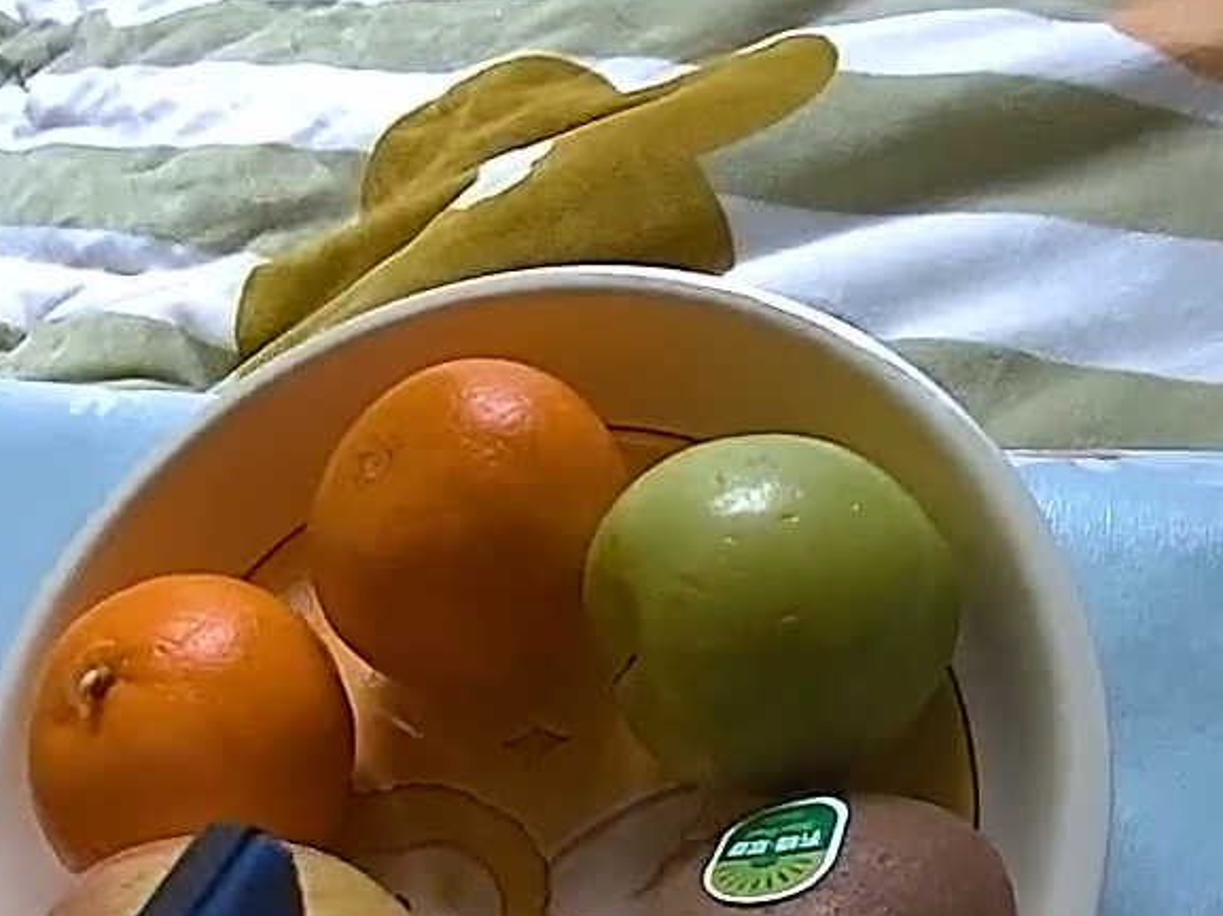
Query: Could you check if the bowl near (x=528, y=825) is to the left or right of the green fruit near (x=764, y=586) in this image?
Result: left
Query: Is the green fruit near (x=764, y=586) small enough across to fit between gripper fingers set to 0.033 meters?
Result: no
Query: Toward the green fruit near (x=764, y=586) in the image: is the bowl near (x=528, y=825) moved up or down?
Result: up
